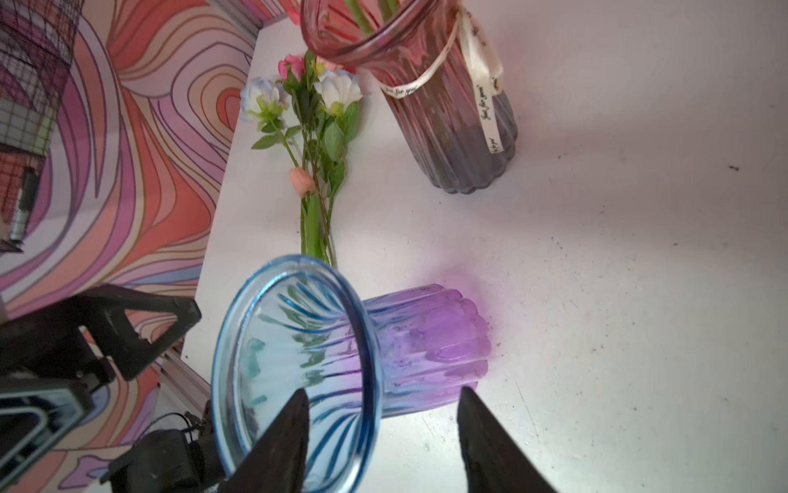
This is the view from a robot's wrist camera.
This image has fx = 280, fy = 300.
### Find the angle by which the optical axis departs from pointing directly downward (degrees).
30

